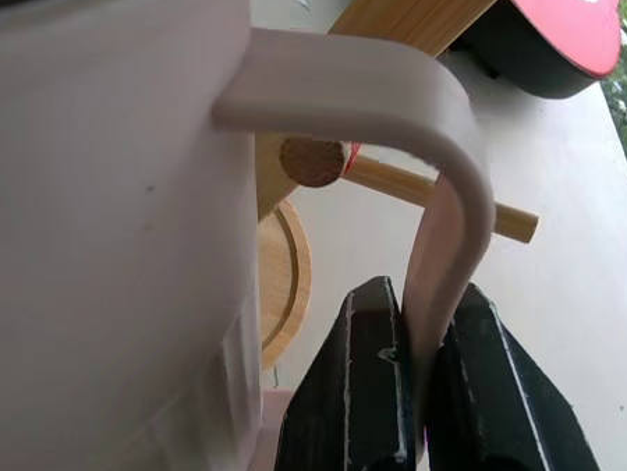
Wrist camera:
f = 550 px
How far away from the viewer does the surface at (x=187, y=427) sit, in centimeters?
8.6 cm
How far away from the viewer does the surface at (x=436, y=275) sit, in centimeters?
6.7 cm
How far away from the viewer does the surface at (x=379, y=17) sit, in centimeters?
11.3 cm
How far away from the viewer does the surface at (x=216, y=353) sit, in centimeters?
8.2 cm
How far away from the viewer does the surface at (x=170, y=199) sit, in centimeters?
6.2 cm
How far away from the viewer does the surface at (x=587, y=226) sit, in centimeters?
42.5 cm
